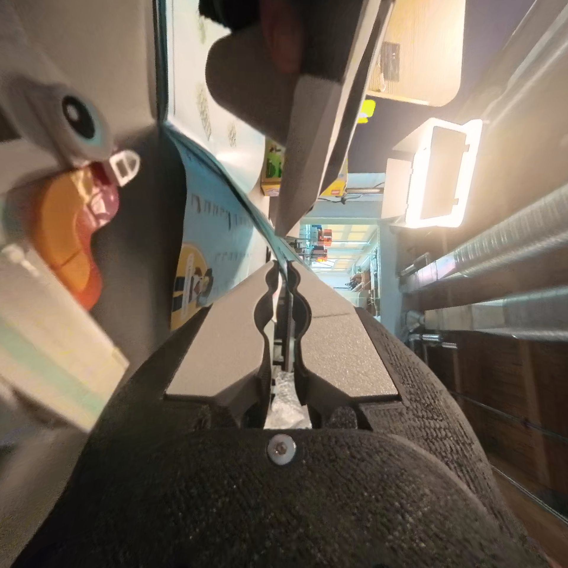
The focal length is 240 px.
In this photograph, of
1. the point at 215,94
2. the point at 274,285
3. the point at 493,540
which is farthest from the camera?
the point at 274,285

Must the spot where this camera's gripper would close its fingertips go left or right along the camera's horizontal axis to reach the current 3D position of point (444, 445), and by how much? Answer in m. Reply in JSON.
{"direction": "right", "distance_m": 0.037}

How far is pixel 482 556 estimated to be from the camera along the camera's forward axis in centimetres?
3.7

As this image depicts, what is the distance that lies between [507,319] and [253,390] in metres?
3.221

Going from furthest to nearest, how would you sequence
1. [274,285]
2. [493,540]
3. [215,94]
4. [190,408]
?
[274,285]
[215,94]
[190,408]
[493,540]

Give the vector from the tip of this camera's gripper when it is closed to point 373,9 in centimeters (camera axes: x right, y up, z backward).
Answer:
(2.9, 7.3, 7.8)

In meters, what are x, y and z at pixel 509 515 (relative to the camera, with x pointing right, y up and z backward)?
(0.042, -0.043, -0.044)

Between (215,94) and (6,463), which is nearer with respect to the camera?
(6,463)

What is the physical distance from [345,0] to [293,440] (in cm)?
11.3

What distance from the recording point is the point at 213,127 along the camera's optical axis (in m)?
0.178

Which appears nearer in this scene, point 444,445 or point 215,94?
point 444,445

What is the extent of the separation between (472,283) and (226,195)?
14.086ft

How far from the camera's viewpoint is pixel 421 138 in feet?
1.929

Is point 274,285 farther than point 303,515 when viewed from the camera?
Yes

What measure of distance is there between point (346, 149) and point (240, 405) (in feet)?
0.515

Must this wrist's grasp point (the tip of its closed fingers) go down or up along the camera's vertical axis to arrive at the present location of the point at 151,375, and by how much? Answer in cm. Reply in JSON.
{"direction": "down", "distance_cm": 4.0}

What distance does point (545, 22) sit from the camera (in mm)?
1104

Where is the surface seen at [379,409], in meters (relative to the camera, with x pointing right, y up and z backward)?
(0.024, -0.032, -0.061)

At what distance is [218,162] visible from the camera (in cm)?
17.6

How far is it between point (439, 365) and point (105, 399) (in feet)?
17.046

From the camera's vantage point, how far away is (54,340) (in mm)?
52

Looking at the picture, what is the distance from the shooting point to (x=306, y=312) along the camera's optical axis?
9.6 cm

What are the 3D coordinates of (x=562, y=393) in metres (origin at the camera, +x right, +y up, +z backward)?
(2.752, -1.081, -2.357)

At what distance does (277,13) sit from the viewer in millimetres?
75

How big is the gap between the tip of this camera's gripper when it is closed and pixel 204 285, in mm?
66

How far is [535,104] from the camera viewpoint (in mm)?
2395

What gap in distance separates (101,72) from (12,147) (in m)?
0.075
